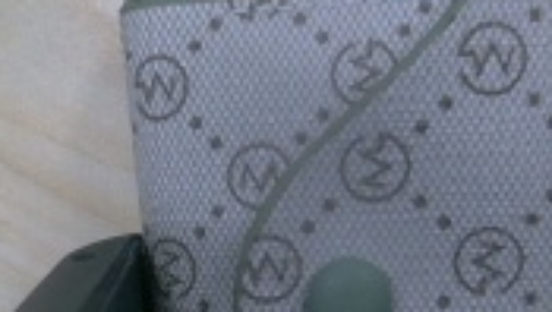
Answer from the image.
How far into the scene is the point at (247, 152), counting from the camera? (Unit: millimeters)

roughly 89mm

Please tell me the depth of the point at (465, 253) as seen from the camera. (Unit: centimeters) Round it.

roughly 8cm

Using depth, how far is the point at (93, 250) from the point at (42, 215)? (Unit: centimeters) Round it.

roughly 3cm

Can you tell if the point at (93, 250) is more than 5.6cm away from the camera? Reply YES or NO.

YES

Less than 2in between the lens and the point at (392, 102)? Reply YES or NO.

NO

